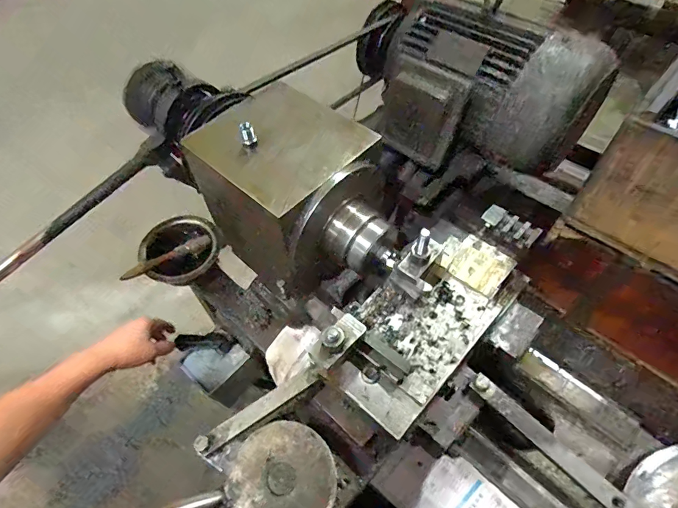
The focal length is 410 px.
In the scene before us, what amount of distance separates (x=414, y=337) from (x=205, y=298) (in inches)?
16.38

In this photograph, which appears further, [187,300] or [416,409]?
[187,300]

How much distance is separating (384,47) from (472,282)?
1.517 feet

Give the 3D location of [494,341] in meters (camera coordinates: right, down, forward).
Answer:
(0.175, 0.099, 0.474)

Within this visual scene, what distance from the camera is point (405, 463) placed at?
51.6 centimetres

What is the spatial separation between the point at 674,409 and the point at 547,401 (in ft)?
0.688

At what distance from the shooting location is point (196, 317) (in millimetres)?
1529

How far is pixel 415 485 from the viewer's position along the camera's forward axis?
0.506 metres

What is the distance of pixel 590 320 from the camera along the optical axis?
0.592 metres

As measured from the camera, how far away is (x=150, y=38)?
0.727 m

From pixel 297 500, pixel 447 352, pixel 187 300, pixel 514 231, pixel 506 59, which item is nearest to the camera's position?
pixel 297 500

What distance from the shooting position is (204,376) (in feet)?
2.207

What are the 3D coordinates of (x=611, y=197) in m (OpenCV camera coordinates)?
(0.296, -0.061, 0.462)

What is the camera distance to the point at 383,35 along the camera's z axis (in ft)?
2.344

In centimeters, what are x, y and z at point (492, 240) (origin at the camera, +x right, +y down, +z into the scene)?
(19.4, -1.6, 53.2)

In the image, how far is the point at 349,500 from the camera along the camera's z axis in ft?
1.276

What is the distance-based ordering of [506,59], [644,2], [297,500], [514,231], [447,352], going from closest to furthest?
[297,500], [447,352], [514,231], [506,59], [644,2]

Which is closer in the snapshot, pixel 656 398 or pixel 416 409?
pixel 416 409

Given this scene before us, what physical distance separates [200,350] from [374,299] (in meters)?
0.383

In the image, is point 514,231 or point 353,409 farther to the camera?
point 514,231

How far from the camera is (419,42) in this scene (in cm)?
63.6

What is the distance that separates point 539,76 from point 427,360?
41.7 centimetres

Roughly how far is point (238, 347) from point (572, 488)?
0.489 metres
